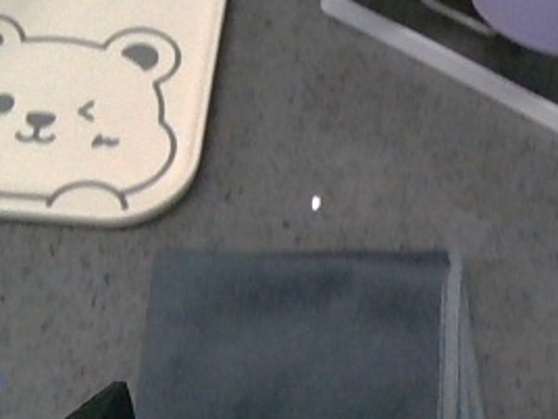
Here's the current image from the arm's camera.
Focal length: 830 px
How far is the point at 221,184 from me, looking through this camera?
14.2 inches
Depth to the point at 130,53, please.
15.7 inches
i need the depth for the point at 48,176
14.1 inches
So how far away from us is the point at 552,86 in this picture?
15.2 inches
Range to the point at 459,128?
14.9 inches
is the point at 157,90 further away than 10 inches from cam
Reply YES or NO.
YES
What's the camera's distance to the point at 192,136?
14.5 inches
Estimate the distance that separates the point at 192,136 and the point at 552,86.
6.7 inches
